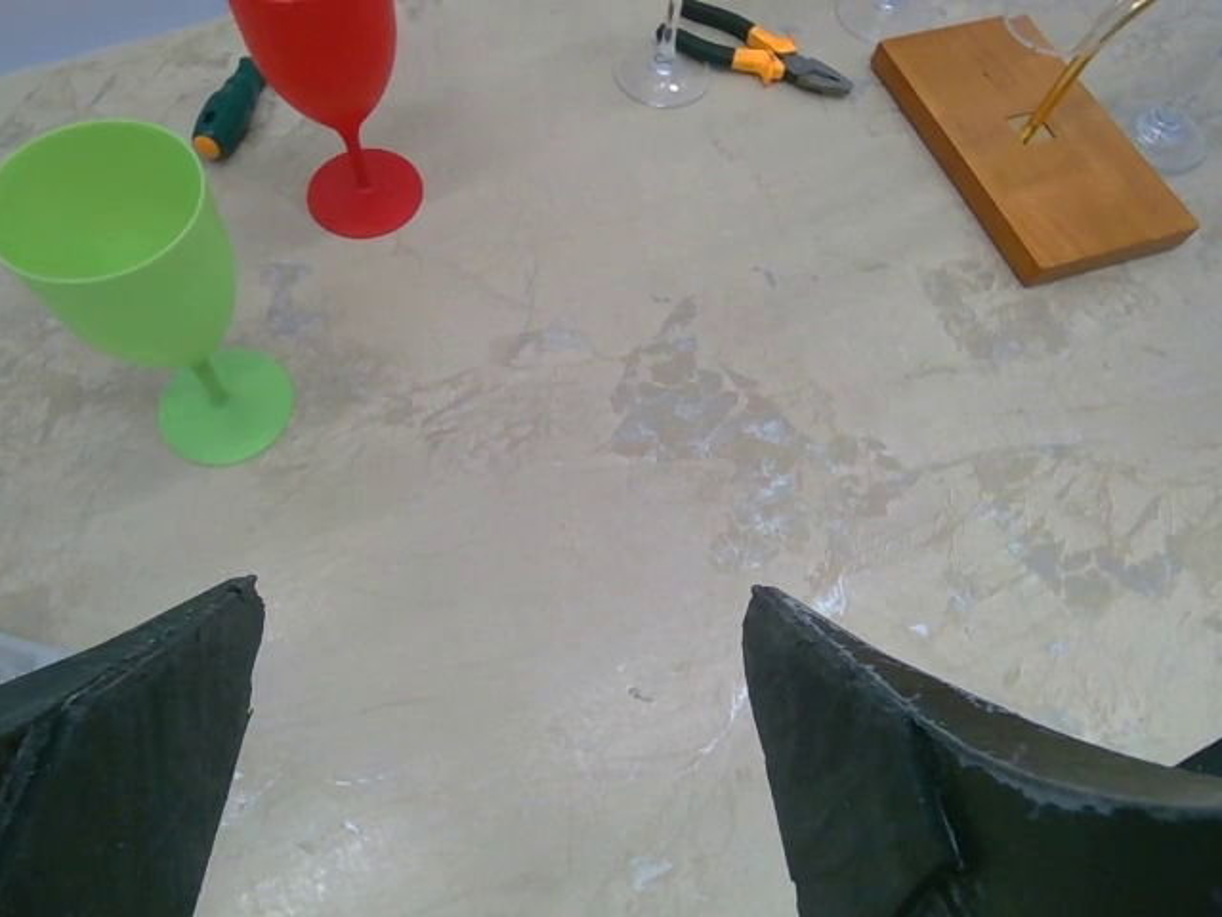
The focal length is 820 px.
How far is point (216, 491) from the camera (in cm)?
44.0
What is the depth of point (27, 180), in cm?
32.5
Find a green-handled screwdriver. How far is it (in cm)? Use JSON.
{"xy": [222, 125], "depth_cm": 52.2}
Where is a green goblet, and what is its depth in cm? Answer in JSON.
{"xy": [98, 218], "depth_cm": 35.7}
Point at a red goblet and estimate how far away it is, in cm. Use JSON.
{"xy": [317, 42], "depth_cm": 38.9}
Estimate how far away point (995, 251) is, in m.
0.53
